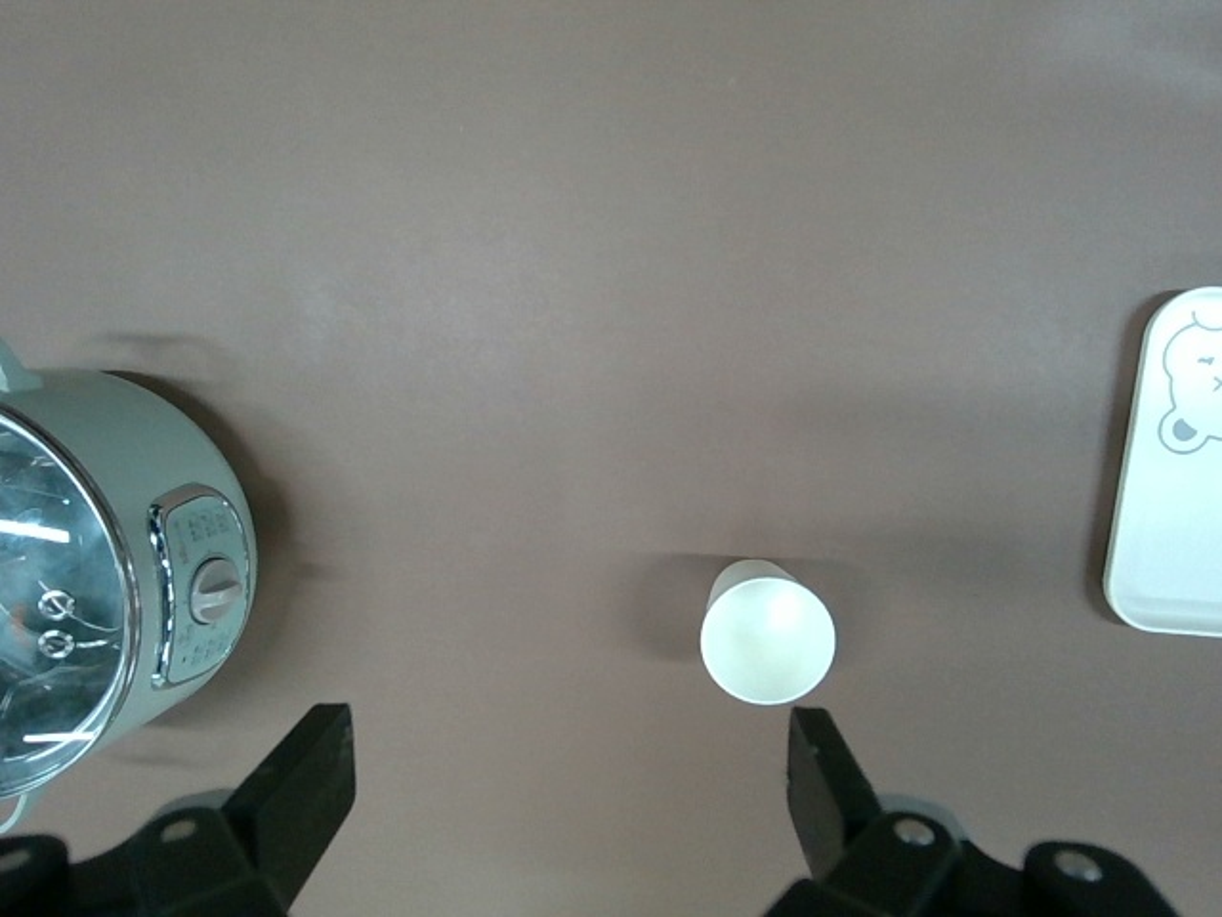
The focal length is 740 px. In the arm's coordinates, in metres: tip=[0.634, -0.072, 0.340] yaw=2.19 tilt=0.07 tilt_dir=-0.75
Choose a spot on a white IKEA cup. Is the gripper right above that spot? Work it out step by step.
White IKEA cup: at (770, 631)
Where the gripper would land: (639, 505)
Error right in the image ≈ 0.078 m
Error up in the image ≈ -0.062 m
Image right, in the arm's axes = (cos(yaw), sin(yaw)) = (cos(2.19), sin(2.19)) = (-0.580, 0.814)
Image up, in the arm's axes = (-sin(yaw), cos(yaw)) = (-0.814, -0.580)
Move = error right * image right + error up * image up = 0.078 * (-0.580, 0.814) + (-0.062) * (-0.814, -0.580) = (0.005, 0.099) m
Goal = tip + move = (0.634, -0.072) + (0.005, 0.099) = (0.639, 0.027) m
Distance to move = sqrt(0.005^2 + 0.099^2) = 0.099 m
Lined up (within 0.02 m)? 0.099 >= 0.02, so no
